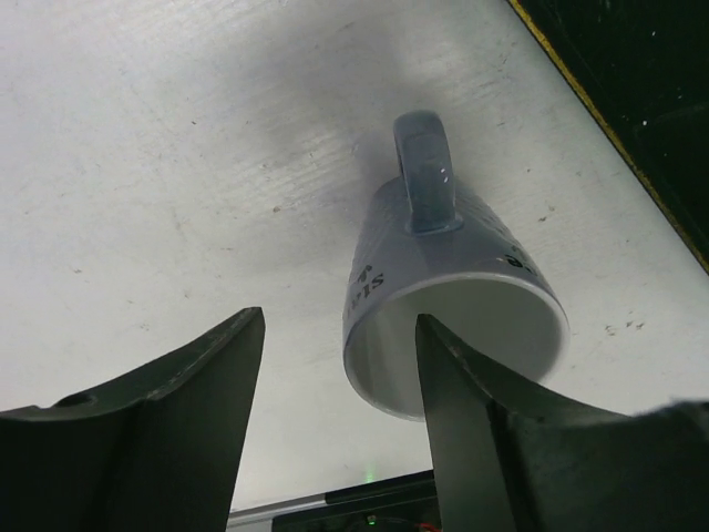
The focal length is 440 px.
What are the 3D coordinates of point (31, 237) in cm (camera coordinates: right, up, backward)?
(-15.4, 1.6, -20.7)

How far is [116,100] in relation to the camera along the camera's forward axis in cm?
16.8

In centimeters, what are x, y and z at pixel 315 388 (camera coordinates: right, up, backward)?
(-2.4, -7.7, -28.7)

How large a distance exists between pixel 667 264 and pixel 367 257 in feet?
0.589

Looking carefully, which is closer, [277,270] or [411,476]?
[277,270]

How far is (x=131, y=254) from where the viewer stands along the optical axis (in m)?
0.215

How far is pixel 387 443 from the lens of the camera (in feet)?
1.090

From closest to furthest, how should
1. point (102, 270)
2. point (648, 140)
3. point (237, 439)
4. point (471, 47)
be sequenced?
point (237, 439) < point (471, 47) < point (648, 140) < point (102, 270)

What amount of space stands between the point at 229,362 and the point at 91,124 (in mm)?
127

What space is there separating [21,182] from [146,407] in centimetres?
17.4

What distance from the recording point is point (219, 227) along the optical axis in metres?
0.206

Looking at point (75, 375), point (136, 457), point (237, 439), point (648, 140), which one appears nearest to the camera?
point (136, 457)

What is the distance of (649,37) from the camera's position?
0.155 metres

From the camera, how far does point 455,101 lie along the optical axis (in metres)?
0.171

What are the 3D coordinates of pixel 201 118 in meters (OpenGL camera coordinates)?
(-0.060, 0.061, -0.173)

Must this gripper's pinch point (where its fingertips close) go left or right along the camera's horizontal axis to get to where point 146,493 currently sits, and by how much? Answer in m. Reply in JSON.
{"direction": "left", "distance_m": 0.028}

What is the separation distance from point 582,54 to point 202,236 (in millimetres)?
176

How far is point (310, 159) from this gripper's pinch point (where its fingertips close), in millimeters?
75

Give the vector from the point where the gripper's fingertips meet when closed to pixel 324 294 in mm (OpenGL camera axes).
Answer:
(-10, 5, -84)

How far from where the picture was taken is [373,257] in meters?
0.139

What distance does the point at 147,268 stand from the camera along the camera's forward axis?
0.221 m

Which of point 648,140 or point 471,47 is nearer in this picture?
point 471,47

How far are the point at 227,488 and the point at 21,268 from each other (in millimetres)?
182

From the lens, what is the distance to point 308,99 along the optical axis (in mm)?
169

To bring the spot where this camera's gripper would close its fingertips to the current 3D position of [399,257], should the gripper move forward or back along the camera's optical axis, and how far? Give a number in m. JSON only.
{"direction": "back", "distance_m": 0.020}

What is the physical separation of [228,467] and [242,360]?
0.028m

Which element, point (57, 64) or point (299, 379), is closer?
point (57, 64)
